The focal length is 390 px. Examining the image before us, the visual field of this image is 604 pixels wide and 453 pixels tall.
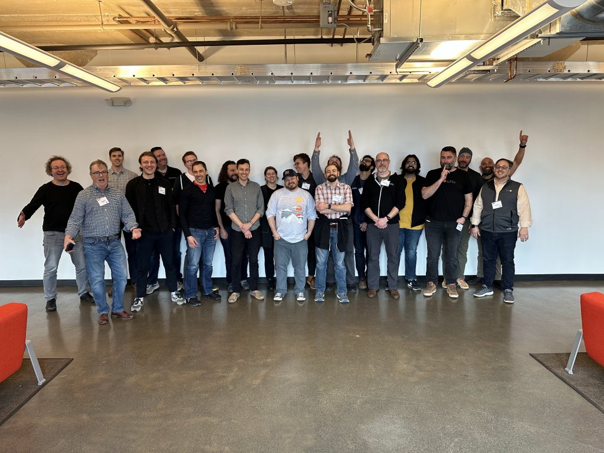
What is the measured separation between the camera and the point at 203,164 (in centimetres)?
470

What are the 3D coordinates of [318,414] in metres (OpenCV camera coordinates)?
(0.11, 1.28, 2.67)

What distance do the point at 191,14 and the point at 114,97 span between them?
5.84 ft

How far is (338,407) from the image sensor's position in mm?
2758

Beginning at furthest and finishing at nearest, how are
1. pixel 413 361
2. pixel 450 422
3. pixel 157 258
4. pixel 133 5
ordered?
1. pixel 157 258
2. pixel 133 5
3. pixel 413 361
4. pixel 450 422

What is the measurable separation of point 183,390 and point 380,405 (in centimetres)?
147

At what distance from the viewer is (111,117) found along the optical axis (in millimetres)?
5688

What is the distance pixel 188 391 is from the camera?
2.97 m

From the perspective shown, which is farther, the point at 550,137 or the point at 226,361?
the point at 550,137

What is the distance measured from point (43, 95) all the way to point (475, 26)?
5662 millimetres

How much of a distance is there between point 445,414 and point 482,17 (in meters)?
3.32

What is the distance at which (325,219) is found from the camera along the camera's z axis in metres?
4.84

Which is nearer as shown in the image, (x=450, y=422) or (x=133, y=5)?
(x=450, y=422)

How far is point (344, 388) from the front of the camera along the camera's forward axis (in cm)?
300

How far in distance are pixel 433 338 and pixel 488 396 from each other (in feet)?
3.33

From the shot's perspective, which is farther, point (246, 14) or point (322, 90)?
point (322, 90)

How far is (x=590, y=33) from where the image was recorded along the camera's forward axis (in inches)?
127

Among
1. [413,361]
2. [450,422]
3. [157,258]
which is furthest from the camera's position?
[157,258]

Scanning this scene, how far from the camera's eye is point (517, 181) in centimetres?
518

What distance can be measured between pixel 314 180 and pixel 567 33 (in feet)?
9.86

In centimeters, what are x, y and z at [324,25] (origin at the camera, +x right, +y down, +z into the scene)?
(23, -208, 408)

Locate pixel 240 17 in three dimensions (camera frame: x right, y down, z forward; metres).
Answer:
(-0.75, -2.56, 4.82)

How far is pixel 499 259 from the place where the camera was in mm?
5320
